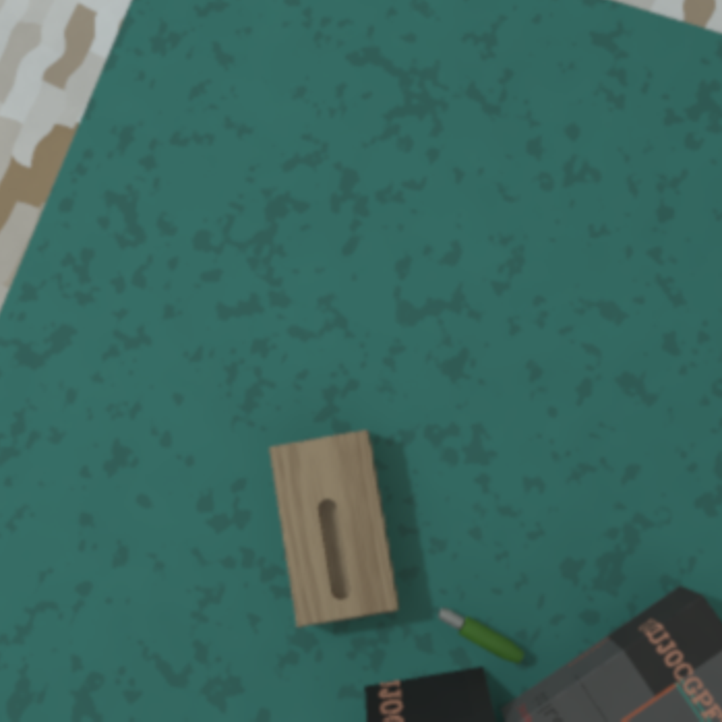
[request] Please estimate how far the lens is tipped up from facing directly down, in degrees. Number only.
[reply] 8
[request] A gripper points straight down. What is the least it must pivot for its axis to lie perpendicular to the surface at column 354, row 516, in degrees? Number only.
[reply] 0
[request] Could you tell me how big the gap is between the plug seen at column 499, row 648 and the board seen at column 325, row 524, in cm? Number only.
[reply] 1.7
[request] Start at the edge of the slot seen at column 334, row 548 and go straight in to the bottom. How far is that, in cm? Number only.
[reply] 0.7
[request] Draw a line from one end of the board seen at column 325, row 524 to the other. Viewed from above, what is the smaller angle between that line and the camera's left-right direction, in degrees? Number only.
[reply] 80
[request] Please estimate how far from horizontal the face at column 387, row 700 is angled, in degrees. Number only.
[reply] 58
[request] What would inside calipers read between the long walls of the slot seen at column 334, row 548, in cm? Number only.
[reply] 0.8
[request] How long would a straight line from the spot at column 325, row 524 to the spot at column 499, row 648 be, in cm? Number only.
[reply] 8.9
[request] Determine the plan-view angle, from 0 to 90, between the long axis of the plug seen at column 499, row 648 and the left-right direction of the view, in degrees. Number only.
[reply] 29
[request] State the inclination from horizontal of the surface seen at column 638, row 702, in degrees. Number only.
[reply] 0
